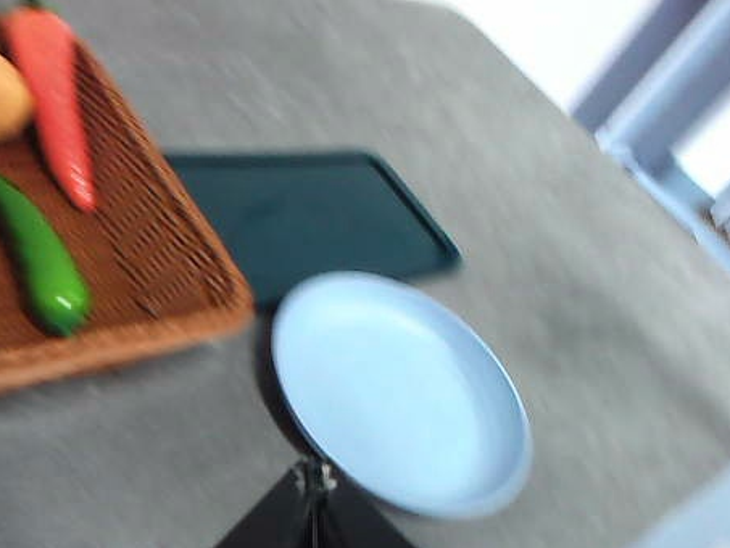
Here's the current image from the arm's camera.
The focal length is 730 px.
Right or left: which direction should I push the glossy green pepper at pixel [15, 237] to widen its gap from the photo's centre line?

left

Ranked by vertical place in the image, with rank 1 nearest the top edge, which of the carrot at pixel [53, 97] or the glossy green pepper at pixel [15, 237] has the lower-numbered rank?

the carrot

